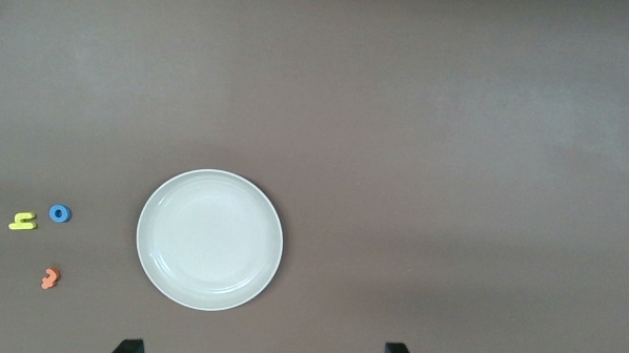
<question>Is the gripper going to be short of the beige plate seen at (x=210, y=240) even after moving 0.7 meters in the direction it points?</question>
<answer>no</answer>
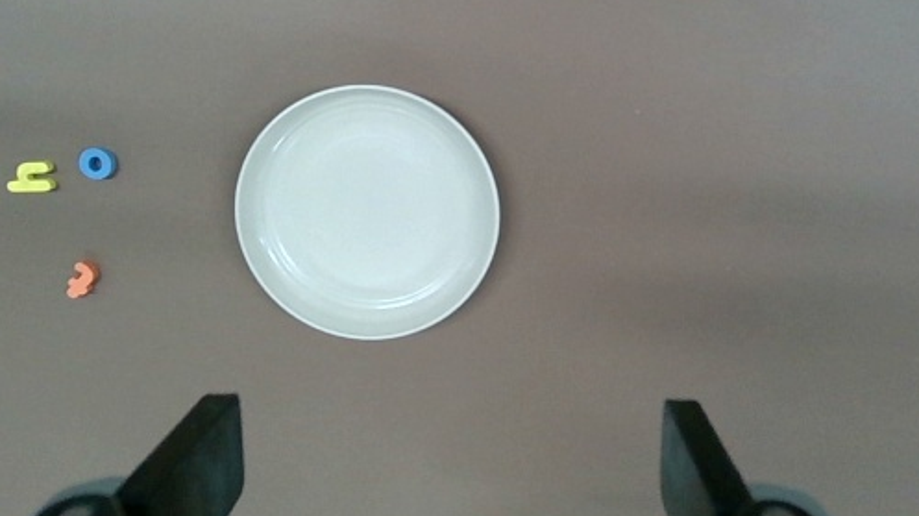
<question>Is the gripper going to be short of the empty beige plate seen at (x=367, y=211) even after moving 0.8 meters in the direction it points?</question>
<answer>no</answer>
